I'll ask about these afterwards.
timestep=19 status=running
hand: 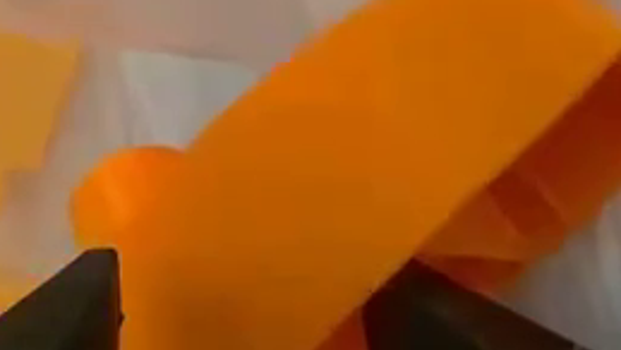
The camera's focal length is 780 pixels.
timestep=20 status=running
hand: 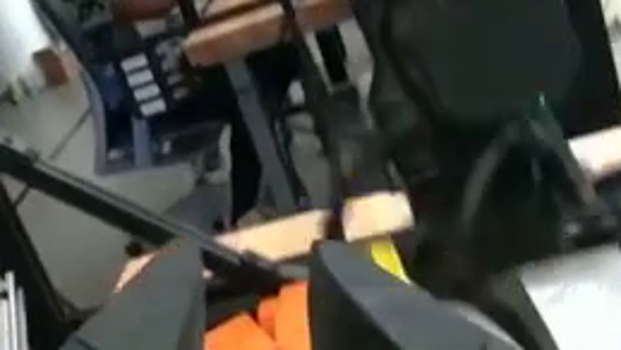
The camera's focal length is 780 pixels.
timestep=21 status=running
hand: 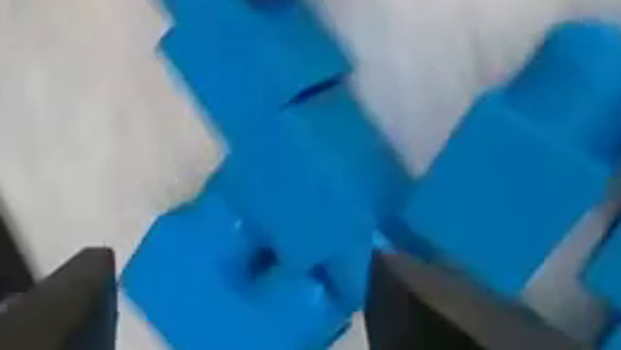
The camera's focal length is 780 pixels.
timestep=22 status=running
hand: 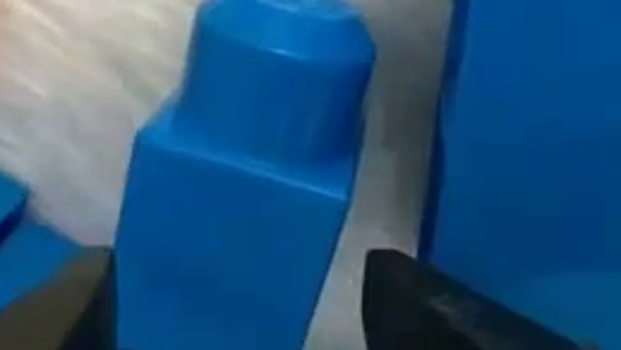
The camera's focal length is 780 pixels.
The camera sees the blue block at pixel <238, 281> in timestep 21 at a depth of 23.5cm.
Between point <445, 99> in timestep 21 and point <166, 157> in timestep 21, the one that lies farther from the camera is point <166, 157> in timestep 21.
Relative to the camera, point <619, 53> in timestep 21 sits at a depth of 17.3cm.
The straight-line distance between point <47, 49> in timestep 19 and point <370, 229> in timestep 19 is 13.1cm.
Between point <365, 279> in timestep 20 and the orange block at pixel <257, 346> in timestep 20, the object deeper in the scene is the orange block at pixel <257, 346> in timestep 20.
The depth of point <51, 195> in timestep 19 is 18.9cm.
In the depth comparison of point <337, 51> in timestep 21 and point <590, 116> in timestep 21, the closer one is point <590, 116> in timestep 21.
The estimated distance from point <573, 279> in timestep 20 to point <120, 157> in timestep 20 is 168.1cm.
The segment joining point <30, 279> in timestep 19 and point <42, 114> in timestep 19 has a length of 4.3cm.
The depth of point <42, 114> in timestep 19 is 19.6cm.
